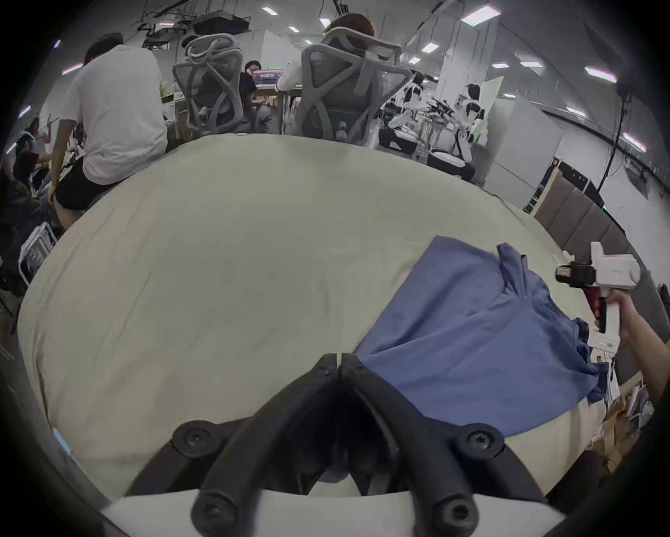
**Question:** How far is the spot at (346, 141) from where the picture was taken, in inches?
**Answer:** Somewhere near 37.4 in.

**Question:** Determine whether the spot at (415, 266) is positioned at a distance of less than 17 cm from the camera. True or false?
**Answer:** False

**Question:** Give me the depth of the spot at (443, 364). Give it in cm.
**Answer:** Depth: 18.0 cm.

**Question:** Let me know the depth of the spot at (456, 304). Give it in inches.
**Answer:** That's 9.6 in.

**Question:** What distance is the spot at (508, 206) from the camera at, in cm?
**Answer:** The depth is 74.9 cm.

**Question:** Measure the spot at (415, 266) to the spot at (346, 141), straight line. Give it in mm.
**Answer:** Around 949 mm, point to point.

